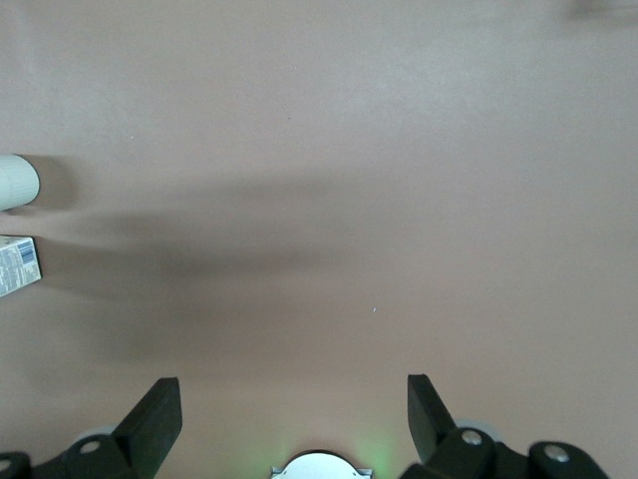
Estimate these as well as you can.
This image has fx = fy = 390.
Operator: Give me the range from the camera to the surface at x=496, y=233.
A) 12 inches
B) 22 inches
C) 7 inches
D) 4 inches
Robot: B
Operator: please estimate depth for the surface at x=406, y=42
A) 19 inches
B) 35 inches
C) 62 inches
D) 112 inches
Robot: A
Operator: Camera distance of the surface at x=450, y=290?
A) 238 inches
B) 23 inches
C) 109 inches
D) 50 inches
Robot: B
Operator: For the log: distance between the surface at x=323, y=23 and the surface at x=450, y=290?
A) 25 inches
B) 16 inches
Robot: B
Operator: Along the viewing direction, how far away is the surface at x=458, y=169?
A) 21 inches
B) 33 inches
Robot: A
